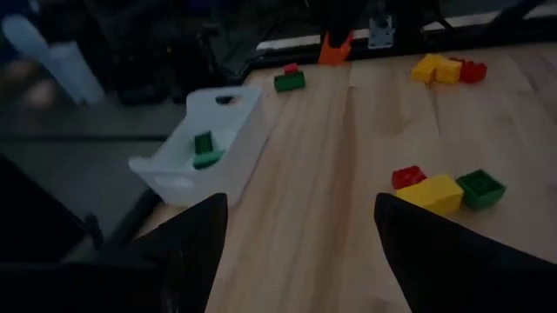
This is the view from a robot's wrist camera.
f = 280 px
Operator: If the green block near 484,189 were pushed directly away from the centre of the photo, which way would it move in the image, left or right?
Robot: right
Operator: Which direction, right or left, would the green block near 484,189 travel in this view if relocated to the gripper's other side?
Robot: left
